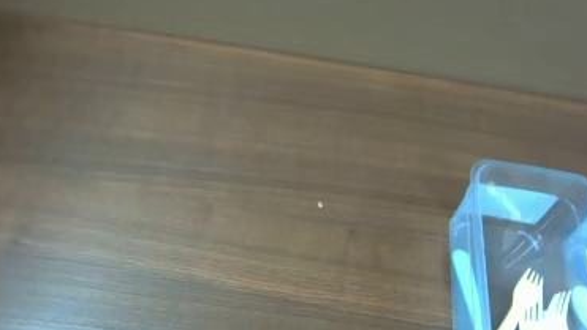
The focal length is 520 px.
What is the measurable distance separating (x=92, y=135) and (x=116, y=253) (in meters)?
0.186

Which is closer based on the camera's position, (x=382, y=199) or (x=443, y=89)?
(x=382, y=199)

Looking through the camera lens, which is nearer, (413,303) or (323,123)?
(413,303)

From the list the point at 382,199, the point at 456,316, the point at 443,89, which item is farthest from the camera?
the point at 443,89

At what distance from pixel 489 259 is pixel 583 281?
10.2 cm

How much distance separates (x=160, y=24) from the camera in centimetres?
77.5

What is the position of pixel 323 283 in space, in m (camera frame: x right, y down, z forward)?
(0.032, 0.130, 0.556)

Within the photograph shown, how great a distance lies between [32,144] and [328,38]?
429 mm

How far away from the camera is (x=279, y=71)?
75.7 cm

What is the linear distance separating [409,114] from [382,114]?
0.121ft

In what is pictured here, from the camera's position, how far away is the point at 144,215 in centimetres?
59.6

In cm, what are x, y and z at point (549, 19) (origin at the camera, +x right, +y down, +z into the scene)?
(32.4, -18.3, 67.8)

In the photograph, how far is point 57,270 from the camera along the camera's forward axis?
546 millimetres

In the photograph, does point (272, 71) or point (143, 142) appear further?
point (272, 71)

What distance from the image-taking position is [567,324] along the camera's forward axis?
543mm

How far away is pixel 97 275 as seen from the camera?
0.546 metres

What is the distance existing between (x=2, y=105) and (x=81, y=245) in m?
0.268

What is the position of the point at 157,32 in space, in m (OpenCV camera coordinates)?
(-0.208, -0.202, 0.787)

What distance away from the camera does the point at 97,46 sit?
0.773 metres

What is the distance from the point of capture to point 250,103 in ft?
2.350

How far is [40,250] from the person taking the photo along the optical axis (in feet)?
1.839

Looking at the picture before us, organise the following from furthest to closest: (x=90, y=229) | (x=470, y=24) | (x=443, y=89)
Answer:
(x=443, y=89), (x=470, y=24), (x=90, y=229)

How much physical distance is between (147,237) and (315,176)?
216 mm
